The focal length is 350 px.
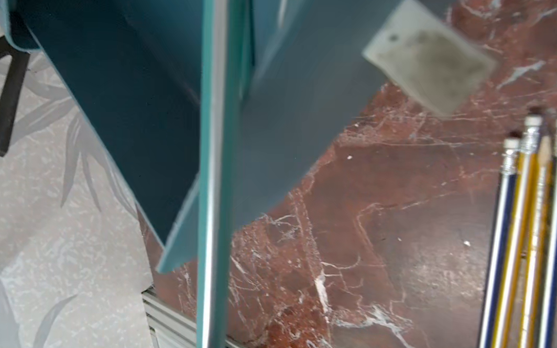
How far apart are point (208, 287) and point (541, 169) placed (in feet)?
0.74

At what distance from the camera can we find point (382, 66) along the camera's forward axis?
0.09 m

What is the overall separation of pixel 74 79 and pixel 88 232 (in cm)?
56.0

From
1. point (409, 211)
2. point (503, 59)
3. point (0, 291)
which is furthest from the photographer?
point (0, 291)

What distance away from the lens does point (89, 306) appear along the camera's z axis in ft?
2.02

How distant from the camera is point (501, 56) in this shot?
0.24 metres

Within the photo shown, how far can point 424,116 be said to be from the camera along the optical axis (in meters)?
0.27

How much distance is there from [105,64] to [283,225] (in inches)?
9.97

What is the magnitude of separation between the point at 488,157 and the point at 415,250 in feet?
0.27

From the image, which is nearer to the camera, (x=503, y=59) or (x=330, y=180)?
(x=503, y=59)

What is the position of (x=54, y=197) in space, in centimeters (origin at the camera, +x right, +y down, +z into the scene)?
(-40.6, 3.8, 57.3)

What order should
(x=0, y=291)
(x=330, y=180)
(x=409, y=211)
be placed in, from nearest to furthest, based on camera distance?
1. (x=409, y=211)
2. (x=330, y=180)
3. (x=0, y=291)

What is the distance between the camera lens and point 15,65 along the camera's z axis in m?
0.22

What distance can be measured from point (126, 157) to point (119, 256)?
0.60 meters

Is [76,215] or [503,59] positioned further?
[76,215]

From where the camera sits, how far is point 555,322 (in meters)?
0.25

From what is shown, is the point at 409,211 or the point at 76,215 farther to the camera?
the point at 76,215

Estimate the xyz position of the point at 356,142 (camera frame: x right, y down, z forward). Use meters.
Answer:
(0.059, -0.023, 0.306)

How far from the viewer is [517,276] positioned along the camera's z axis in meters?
0.26

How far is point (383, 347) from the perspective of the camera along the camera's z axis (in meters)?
0.34

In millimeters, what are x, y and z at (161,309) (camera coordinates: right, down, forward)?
(-230, 248, 648)

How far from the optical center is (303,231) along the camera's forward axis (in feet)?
1.20
